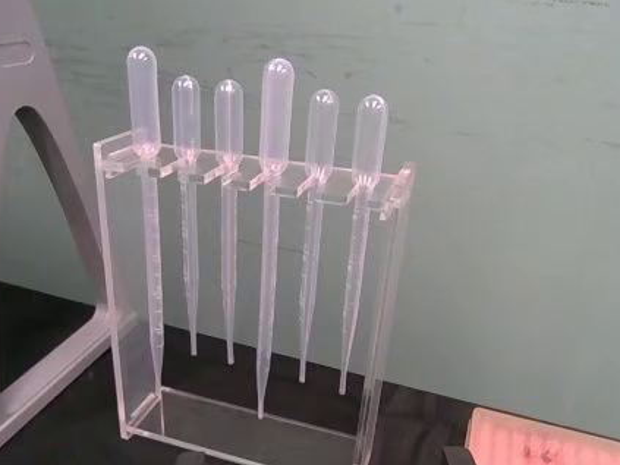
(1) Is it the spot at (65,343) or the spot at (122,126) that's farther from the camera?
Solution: The spot at (122,126) is deeper.
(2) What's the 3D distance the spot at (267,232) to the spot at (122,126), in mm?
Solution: My estimate is 562 mm.
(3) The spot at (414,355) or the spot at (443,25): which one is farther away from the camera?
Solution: The spot at (414,355).
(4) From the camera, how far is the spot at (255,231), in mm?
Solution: The depth is 791 mm.
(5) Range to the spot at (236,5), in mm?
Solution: 670 mm or so.
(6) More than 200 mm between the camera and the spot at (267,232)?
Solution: yes
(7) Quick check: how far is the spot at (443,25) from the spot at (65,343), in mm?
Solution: Around 465 mm.
